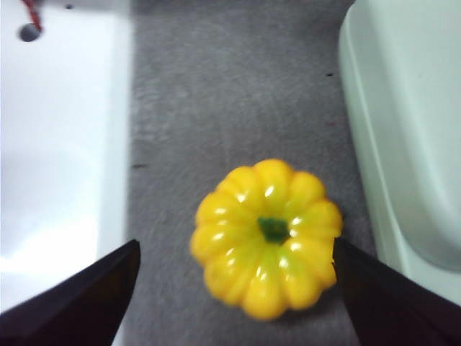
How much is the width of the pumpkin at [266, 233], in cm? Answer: Just about 7.4 cm.
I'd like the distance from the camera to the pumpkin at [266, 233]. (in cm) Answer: Estimated at 15.6 cm.
